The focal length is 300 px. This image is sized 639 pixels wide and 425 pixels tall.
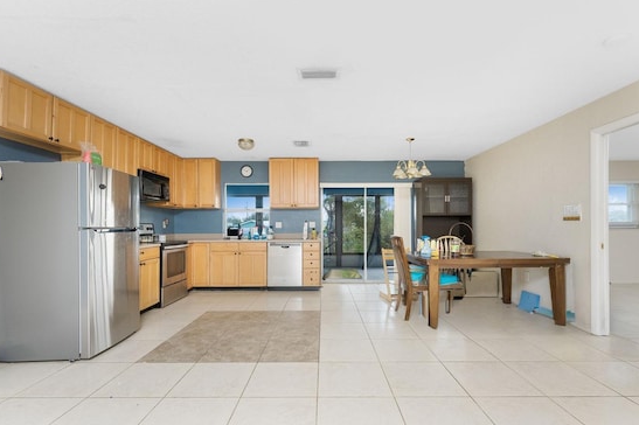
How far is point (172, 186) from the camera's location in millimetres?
5408

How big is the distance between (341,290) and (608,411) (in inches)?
154

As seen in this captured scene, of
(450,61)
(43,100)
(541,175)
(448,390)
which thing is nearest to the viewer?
(448,390)

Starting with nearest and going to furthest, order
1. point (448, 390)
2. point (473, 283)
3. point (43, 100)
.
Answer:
point (448, 390) → point (43, 100) → point (473, 283)

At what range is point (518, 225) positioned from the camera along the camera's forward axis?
4390 mm

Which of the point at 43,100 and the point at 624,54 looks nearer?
the point at 624,54

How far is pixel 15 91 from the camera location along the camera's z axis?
2686 mm

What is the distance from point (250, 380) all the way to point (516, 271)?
4.05m

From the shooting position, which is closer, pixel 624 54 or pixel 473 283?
pixel 624 54

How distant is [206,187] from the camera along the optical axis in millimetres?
5710

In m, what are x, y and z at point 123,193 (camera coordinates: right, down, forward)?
(-1.97, -0.19, 3.08)

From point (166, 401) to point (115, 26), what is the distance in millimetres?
2484

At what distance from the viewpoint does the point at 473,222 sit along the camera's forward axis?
5.68m

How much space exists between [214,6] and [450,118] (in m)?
2.93

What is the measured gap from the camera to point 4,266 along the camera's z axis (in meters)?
2.58

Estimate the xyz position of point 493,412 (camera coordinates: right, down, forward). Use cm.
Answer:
(106, 123, 177)

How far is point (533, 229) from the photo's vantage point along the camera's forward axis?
4064 mm

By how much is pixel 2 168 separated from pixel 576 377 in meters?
4.91

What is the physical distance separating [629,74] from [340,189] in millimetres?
4265

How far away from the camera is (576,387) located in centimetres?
205

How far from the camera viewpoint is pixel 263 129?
13.5ft

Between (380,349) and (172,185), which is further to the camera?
(172,185)

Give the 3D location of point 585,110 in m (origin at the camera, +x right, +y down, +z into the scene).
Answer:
(2.90, -1.10, 3.29)
